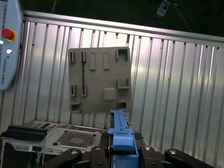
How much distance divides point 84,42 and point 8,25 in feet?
0.771

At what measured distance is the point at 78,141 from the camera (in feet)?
1.130

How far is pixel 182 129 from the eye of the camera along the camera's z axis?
18.83 inches

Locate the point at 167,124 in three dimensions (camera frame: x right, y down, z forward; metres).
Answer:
(0.193, 0.132, 0.477)

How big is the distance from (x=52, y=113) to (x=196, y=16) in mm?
1511

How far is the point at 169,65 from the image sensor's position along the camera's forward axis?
479mm

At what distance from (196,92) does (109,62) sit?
319mm

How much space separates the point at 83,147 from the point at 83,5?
4.395 feet

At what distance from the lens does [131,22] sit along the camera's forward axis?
50.98 inches

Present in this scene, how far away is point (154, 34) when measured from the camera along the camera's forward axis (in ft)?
1.557

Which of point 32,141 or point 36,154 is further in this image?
point 36,154

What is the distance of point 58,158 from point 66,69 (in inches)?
16.03

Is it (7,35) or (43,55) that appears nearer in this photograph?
(7,35)

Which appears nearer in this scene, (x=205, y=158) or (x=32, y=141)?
(x=32, y=141)

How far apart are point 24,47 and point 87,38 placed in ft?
0.713

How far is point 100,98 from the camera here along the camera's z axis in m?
0.462

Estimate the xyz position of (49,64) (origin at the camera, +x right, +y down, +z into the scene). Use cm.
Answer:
(-21.0, -7.3, 47.0)

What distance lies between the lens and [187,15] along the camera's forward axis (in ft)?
4.279

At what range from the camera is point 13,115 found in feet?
1.540

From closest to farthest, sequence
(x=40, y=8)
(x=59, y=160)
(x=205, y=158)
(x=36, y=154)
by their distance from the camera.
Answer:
(x=59, y=160)
(x=36, y=154)
(x=205, y=158)
(x=40, y=8)

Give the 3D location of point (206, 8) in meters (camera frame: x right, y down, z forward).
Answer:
(0.907, -0.737, 1.311)

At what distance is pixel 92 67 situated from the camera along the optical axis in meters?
0.454

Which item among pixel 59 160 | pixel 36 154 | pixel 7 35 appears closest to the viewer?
pixel 59 160
